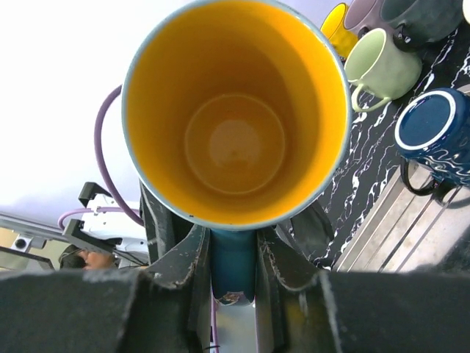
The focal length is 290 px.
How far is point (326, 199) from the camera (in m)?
0.564
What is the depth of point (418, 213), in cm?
37.5
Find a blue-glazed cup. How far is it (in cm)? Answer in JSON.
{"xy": [433, 126], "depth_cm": 29.8}
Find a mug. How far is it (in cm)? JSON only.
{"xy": [382, 71], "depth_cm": 43.0}
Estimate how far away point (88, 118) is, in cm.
71.7
